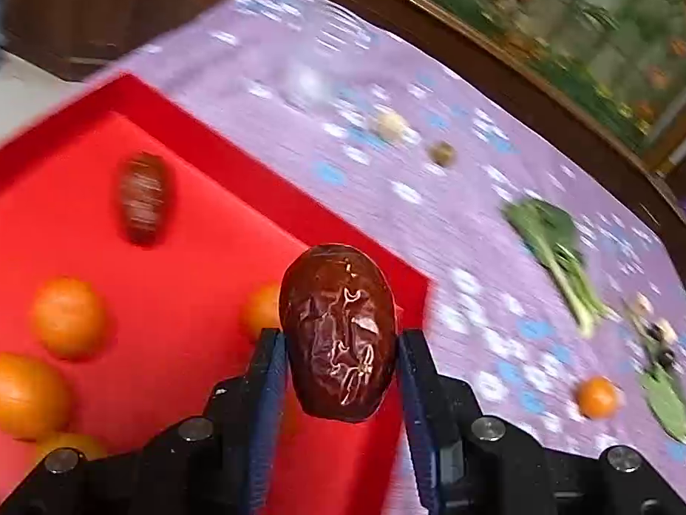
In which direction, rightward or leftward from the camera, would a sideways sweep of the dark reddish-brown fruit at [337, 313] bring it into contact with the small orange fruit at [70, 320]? leftward
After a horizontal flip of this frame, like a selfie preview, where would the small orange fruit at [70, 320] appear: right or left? right
